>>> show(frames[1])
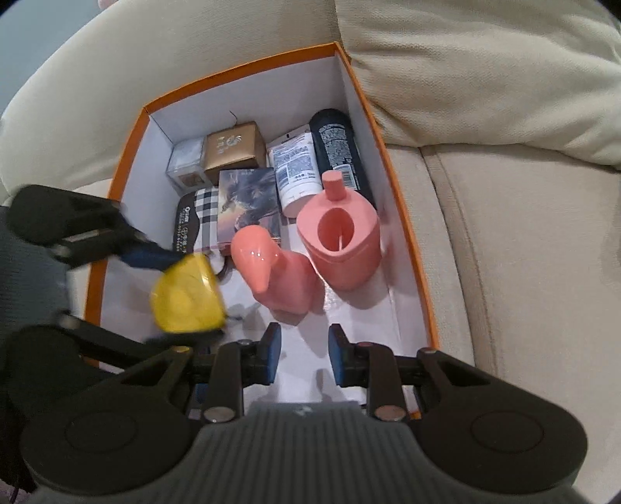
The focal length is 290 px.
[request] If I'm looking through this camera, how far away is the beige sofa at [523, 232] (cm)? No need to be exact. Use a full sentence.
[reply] Seen from the camera, the beige sofa at [523, 232] lies at a depth of 20cm.
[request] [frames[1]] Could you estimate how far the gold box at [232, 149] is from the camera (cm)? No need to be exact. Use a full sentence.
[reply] In camera coordinates, the gold box at [232, 149] has a depth of 26cm.
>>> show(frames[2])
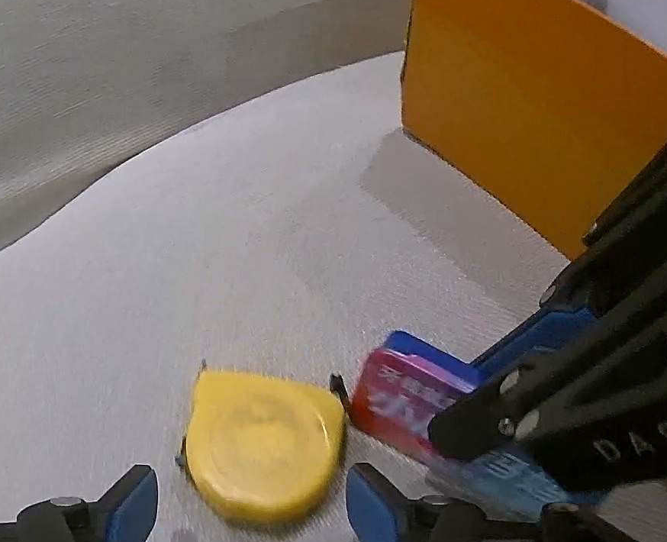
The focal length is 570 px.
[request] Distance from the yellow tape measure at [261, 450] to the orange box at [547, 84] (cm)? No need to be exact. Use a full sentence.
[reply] The Euclidean distance from the orange box at [547, 84] to the yellow tape measure at [261, 450] measures 18cm.
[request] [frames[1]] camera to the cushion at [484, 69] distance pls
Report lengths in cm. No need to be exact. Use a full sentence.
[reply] The photo places the cushion at [484, 69] at a depth of 18cm.
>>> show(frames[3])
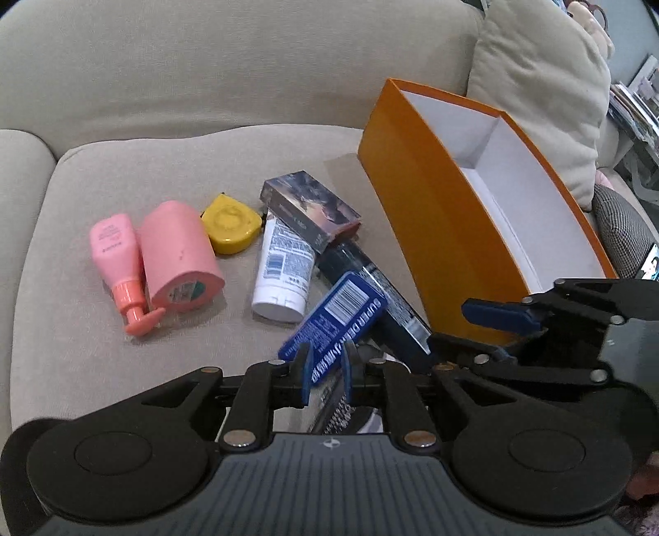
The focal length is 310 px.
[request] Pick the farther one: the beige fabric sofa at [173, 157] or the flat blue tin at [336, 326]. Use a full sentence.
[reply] Seen from the camera, of the beige fabric sofa at [173, 157] and the flat blue tin at [336, 326] the further one is the beige fabric sofa.
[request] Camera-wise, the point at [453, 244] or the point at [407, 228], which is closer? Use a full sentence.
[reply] Looking at the point at [453, 244] and the point at [407, 228], the camera sits closer to the point at [453, 244].
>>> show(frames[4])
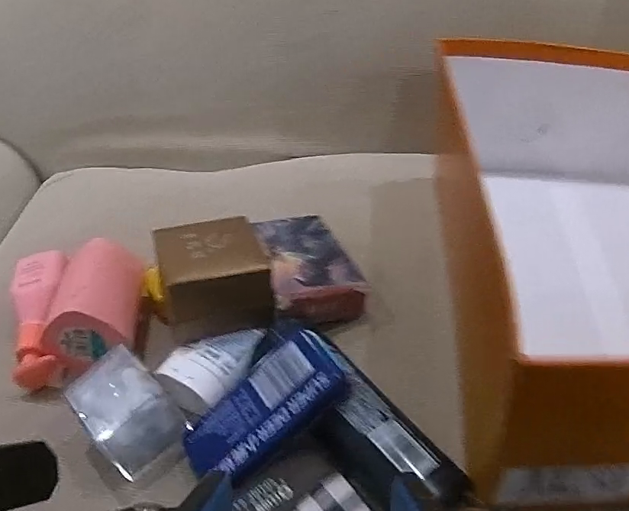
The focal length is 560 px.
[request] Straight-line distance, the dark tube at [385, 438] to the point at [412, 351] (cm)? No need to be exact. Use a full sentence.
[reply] The direct distance between the dark tube at [385, 438] and the point at [412, 351] works out to 9cm.
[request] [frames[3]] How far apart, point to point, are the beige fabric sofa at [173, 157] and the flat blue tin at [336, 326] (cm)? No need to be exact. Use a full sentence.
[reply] The distance of the beige fabric sofa at [173, 157] from the flat blue tin at [336, 326] is about 28cm.
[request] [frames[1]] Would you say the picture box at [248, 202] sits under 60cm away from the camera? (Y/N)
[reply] Y
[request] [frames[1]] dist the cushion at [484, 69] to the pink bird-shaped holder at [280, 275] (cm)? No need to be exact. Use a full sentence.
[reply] Going straight from the cushion at [484, 69] to the pink bird-shaped holder at [280, 275] covers 25cm.
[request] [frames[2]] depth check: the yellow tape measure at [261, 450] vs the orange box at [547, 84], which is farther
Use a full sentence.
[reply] Between the yellow tape measure at [261, 450] and the orange box at [547, 84], the object deeper in the scene is the orange box.
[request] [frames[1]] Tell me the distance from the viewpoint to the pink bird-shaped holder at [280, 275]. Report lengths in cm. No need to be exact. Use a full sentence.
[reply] Along the camera's viewing axis, the pink bird-shaped holder at [280, 275] is 17cm out.
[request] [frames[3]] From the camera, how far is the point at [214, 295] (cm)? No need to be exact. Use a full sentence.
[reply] The camera is separated from the point at [214, 295] by 23cm.
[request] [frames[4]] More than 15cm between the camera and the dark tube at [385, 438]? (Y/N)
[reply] Y
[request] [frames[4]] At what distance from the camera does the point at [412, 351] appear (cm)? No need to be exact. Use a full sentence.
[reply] Relative to the camera, the point at [412, 351] sits at a depth of 32cm.
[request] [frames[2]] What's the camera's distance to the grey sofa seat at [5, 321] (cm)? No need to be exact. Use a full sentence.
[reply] The distance from the camera to the grey sofa seat at [5, 321] comes out to 23cm.
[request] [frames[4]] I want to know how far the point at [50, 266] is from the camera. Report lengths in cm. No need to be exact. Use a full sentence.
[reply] From the lens, the point at [50, 266] is about 36cm away.
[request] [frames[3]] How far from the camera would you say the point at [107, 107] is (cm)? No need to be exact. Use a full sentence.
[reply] The range from the camera to the point at [107, 107] is 28cm.
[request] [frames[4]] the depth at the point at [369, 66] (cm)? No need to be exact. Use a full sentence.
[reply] From where the picture was taken, the point at [369, 66] is about 48cm away.
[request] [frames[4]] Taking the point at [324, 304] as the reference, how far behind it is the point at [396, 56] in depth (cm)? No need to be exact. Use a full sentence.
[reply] Taking the point at [324, 304] as the reference, the point at [396, 56] is farther away by 16cm.
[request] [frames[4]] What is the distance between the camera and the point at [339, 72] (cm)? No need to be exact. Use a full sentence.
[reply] Seen from the camera, the point at [339, 72] lies at a depth of 49cm.
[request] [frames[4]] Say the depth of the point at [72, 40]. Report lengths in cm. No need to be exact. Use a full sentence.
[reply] From the lens, the point at [72, 40] is about 53cm away.
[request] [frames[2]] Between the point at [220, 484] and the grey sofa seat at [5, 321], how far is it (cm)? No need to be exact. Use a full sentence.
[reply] Measured in 3D, the distance from the grey sofa seat at [5, 321] to the point at [220, 484] is 14cm.
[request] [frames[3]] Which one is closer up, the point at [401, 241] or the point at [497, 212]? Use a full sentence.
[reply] In the comparison between the point at [401, 241] and the point at [497, 212], the closer to the camera is the point at [401, 241].
